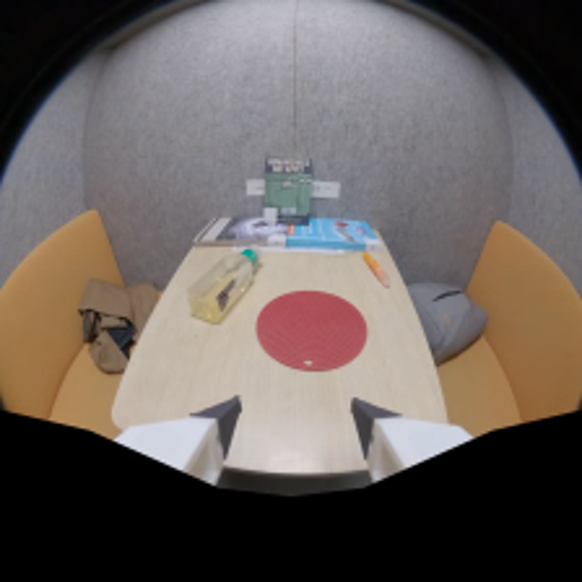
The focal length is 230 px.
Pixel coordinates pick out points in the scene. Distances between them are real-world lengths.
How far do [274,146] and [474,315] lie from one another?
856 mm

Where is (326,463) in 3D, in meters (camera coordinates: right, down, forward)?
(0.037, 0.180, 0.186)

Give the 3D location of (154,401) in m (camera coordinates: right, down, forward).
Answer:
(-0.179, 0.143, 0.232)

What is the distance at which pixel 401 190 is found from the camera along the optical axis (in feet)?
2.097

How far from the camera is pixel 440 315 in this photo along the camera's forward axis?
1.858ft

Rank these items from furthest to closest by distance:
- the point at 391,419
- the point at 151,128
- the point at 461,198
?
1. the point at 461,198
2. the point at 151,128
3. the point at 391,419

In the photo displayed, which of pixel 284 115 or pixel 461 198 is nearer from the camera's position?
pixel 284 115

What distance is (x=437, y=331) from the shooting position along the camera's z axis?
1.798ft

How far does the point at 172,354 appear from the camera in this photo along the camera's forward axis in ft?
0.981

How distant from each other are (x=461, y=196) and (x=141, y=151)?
47.13 inches

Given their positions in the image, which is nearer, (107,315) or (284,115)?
(284,115)

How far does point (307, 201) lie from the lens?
0.635 meters

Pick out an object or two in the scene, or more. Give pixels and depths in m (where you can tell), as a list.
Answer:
- clear plastic bottle (224, 287)
- desk (196, 378): 0.271 m
- grey felt-like wall (183, 118): 0.509 m
- crumpled tan bag (110, 320): 0.597 m
- wall socket (326, 188): 0.654 m
- flat round red mat (313, 328): 0.347 m

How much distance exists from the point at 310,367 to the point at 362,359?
0.076 meters

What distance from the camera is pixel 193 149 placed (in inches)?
22.93

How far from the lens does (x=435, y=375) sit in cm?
26.9

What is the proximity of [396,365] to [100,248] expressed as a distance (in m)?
1.136

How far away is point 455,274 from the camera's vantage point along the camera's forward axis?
2.655ft
